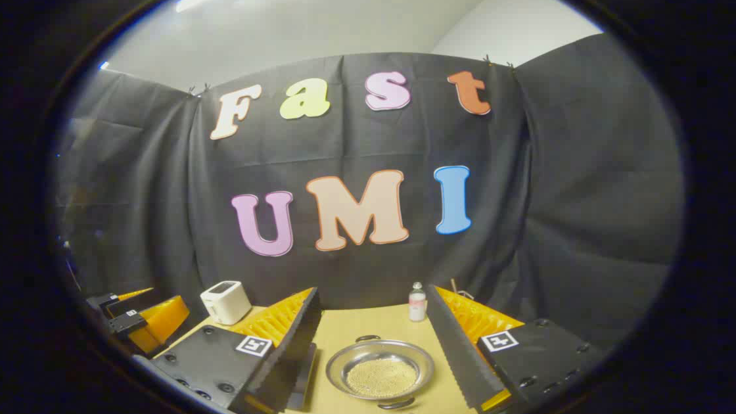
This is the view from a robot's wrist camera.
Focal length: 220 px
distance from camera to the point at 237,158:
73.8 cm
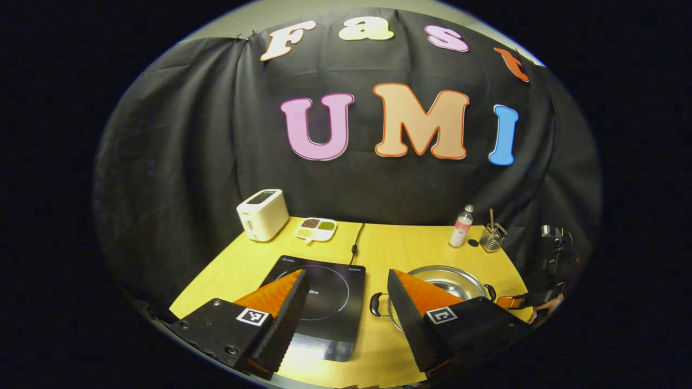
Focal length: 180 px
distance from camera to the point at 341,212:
73.0 cm
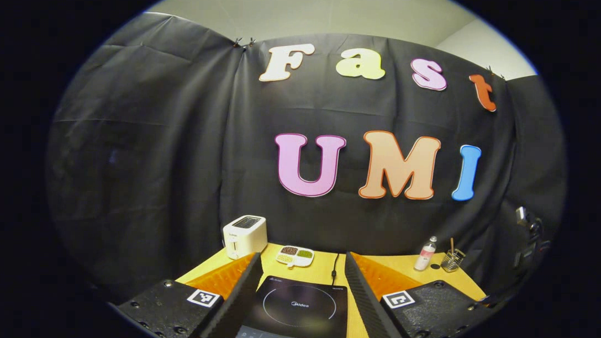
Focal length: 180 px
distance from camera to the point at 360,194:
67.1 cm
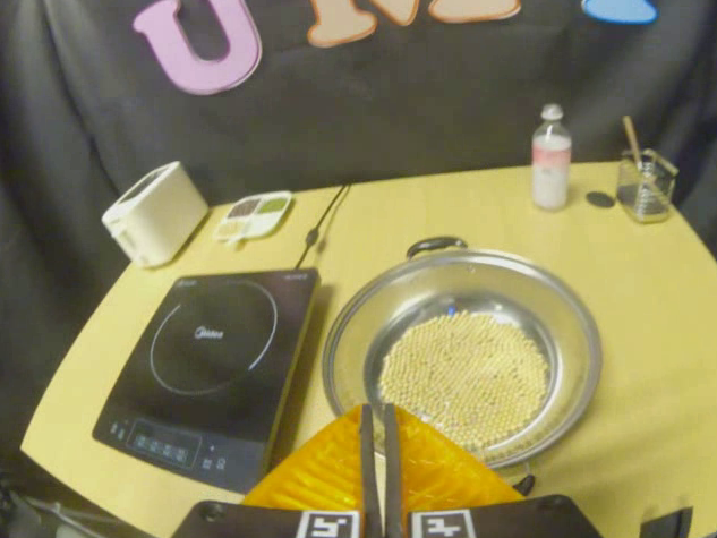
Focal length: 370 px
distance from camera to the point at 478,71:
53.0 cm
